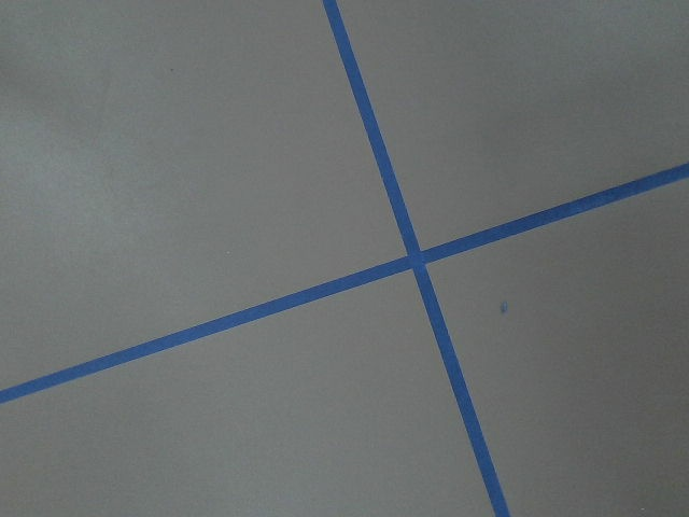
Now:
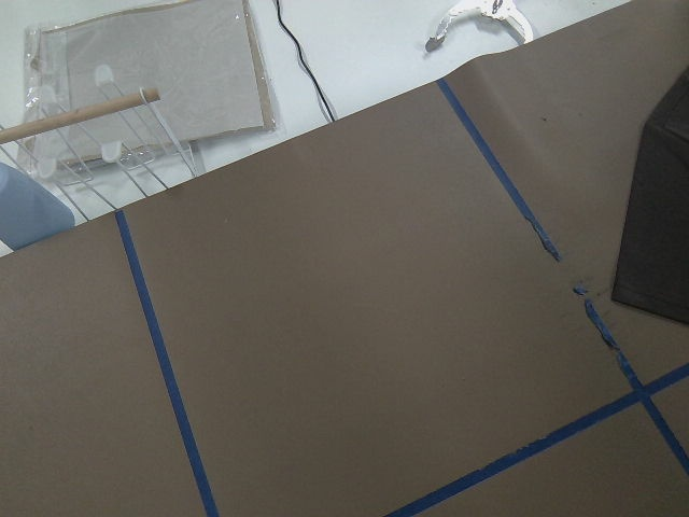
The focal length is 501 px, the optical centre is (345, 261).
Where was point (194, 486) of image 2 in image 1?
[364, 145]
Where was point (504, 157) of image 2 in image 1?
out of view
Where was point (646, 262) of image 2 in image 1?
out of view
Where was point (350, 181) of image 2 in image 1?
out of view
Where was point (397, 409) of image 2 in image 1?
[629, 73]
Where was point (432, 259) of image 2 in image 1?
out of view
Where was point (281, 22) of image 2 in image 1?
out of view
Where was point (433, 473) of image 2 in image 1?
[667, 151]
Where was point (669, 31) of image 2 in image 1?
out of view
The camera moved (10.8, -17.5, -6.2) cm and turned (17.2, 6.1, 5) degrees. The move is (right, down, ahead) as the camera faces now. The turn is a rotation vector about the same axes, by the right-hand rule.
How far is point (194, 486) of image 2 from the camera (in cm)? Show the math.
Same point in image 1: (364, 145)
Lens distortion: small
Corrected for the turn = (364, 145) rotated by (-17.2, -6.1, -5) degrees = (307, 298)
Disparity in y = 298 - 486 = -188 px
Pixels from centre = 298 - 261 = 37 px
Depth = (focal length * move down - pixels from centre * move ahead) / disparity = (501 * (-17.5) - 37 * (-6.2)) / (-188) = (-8767.5 - (-229.4)) / (-188) = -8538.1 / (-188) = 45.4 cm
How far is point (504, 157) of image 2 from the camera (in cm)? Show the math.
Same point in image 1: out of view, so can't triangulate
Depth by eye ~ 55.5 cm
